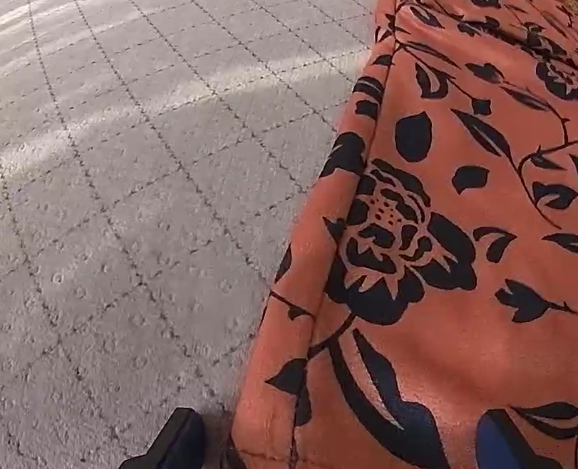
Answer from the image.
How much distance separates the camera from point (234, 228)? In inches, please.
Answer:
6.0 inches
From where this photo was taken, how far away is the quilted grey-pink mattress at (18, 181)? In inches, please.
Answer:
6.2 inches
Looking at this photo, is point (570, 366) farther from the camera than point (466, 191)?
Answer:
nope
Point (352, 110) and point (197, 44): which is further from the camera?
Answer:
point (197, 44)
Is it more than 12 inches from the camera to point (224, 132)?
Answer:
nope
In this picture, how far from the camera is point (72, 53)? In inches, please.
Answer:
8.5 inches
